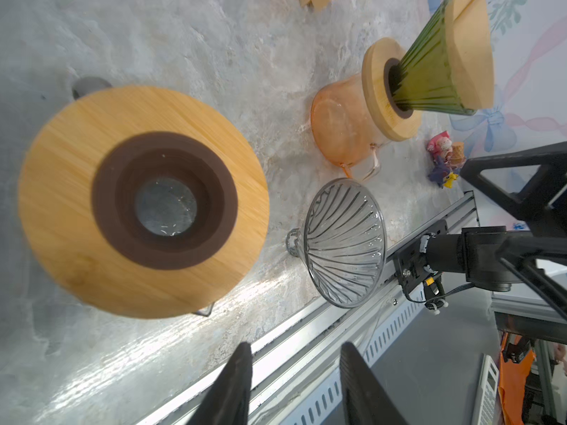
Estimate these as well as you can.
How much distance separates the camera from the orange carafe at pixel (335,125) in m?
roughly 0.272 m
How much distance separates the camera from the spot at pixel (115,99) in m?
roughly 0.107 m
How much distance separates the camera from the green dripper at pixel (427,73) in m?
roughly 0.200 m
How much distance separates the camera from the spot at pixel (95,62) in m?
roughly 0.196 m
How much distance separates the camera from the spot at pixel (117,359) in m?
roughly 0.185 m
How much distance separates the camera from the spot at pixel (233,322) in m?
roughly 0.234 m
